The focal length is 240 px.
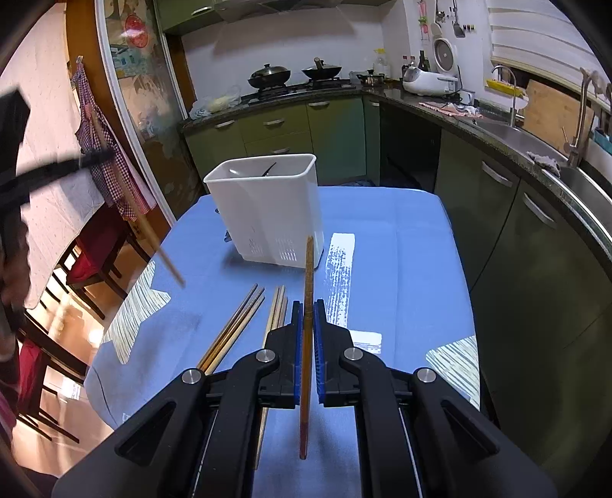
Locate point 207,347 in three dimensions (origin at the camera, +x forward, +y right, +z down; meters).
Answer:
(0.283, -0.130, 0.128)

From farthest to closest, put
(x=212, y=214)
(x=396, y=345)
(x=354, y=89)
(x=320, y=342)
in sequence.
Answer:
1. (x=354, y=89)
2. (x=212, y=214)
3. (x=396, y=345)
4. (x=320, y=342)

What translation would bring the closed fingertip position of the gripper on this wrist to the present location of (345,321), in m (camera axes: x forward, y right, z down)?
(0.157, 0.051, 0.050)

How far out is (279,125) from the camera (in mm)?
1436

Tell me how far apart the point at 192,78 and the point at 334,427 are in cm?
233.4

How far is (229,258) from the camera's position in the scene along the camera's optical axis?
401 millimetres

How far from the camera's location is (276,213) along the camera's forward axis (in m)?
0.287

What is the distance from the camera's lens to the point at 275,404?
0.213 feet

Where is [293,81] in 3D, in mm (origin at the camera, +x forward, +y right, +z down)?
(1629, -85, -1464)

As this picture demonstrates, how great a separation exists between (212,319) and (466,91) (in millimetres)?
1543

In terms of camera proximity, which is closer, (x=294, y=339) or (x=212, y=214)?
(x=294, y=339)

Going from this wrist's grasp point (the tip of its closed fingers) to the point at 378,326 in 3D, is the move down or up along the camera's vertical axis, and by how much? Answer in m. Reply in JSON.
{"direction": "down", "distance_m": 0.054}

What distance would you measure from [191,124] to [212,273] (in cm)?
147.6

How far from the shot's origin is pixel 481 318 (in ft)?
2.257

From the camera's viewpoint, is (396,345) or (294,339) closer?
(294,339)

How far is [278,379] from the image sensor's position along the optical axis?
0.071 metres

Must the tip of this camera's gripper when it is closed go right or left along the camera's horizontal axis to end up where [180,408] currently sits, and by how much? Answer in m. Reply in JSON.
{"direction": "left", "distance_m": 0.038}

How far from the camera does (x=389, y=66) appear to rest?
1.496 metres

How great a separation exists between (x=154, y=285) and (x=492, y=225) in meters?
0.914

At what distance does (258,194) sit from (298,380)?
0.234m

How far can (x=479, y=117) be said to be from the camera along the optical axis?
0.644 meters

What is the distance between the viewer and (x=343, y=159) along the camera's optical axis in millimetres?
1683

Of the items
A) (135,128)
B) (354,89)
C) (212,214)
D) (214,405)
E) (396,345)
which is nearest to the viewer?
(214,405)

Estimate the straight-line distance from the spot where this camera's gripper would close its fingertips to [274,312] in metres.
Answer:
0.190

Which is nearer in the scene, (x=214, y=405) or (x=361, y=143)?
(x=214, y=405)

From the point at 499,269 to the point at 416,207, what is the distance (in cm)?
44.7

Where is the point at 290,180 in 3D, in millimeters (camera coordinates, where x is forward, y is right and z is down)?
(244, -14, -77)
